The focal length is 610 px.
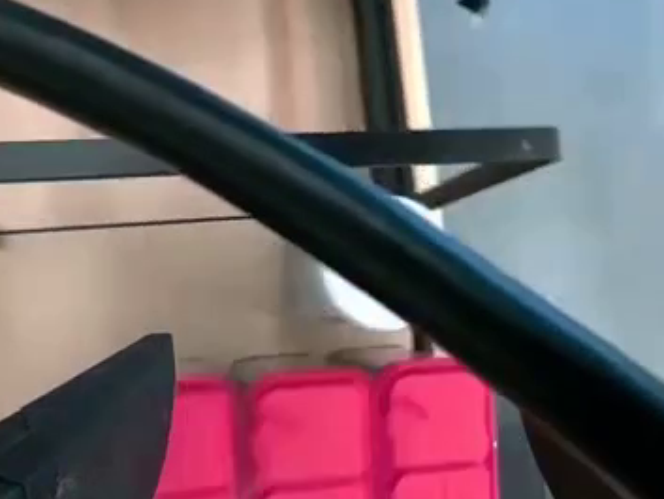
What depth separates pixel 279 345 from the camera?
0.30 meters

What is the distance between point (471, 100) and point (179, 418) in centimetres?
122.8

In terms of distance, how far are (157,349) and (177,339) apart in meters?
0.20

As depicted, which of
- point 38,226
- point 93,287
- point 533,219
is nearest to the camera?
point 93,287

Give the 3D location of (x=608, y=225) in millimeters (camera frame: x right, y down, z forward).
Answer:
(605, -53, 1385)

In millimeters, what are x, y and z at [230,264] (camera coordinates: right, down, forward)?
(-50, 7, 295)

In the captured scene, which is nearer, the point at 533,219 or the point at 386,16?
the point at 386,16

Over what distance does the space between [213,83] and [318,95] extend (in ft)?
0.20

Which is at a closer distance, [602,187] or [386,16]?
[386,16]

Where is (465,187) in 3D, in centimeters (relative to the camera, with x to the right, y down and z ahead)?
(5.2, -2.4, 24.3)

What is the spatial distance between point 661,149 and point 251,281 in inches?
55.51

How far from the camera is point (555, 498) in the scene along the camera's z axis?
0.10 m

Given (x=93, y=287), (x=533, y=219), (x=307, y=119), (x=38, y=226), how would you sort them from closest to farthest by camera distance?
1. (x=93, y=287)
2. (x=38, y=226)
3. (x=307, y=119)
4. (x=533, y=219)

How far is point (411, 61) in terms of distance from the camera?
35.9 centimetres

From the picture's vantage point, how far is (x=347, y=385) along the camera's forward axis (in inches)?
8.67

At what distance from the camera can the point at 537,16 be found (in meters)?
1.39

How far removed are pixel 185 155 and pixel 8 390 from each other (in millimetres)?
306

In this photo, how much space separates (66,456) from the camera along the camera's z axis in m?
0.06

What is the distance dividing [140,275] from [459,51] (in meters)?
1.19

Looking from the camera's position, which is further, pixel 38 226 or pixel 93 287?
pixel 38 226

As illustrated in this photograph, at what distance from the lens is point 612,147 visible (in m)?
1.41

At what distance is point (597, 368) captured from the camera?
1.96 inches

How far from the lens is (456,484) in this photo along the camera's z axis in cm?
22.7
